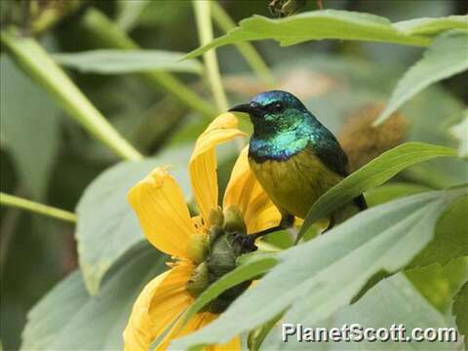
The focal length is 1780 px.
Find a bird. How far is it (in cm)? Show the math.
Position in the image: (293, 156)
Opposite edges: (260, 94), (331, 226)
Span in the image = sqrt((331 - 260)^2 + (226 - 94)^2) = 150 px
True span: about 5.8 cm
Distance = focal length * true span / span in the image = 1780 * 5.8 / 150 = 68.8 cm
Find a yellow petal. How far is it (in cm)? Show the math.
Position in the image: (209, 161)
Opposite edges: (202, 215), (223, 113)
Span in the image = sqrt((223 - 202)^2 + (215 - 113)^2) = 104 px
True span: about 3.8 cm
Distance = focal length * true span / span in the image = 1780 * 3.8 / 104 = 65.0 cm
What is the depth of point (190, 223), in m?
0.642
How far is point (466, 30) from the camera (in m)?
0.559
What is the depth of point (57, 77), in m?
1.007
